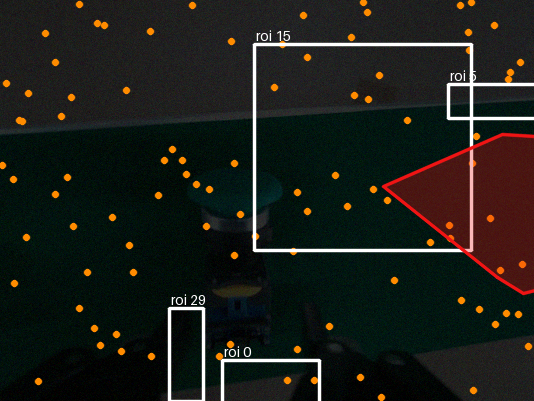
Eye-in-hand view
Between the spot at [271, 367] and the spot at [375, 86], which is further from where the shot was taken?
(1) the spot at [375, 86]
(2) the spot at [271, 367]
1

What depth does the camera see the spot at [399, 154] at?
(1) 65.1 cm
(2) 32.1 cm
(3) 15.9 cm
3

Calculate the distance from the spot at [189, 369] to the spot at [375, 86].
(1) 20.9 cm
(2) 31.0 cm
1

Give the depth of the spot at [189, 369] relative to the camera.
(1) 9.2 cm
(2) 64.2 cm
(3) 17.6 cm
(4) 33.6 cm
3

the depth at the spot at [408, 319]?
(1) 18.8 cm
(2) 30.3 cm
1

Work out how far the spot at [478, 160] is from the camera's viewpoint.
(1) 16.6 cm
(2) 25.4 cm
1

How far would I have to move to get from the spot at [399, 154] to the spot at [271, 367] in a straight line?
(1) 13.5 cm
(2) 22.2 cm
1

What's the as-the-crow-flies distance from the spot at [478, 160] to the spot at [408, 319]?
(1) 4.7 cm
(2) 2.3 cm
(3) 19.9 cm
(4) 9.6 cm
4

